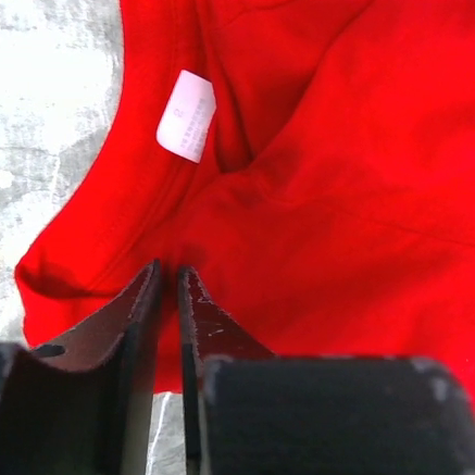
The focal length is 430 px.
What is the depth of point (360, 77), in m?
0.137
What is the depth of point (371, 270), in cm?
16.1
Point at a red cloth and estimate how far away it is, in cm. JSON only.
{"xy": [353, 214], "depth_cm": 15.4}
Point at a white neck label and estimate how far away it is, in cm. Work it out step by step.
Position in the image: (182, 133)
Endpoints: (175, 153), (204, 79)
Apparent span = sqrt((204 - 175)^2 + (153 - 79)^2) = 79 px
Actual span: about 2.6 cm
Distance = focal length * actual span / apparent span = 430 * 2.6 / 79 = 14.2 cm
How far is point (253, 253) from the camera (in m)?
0.155
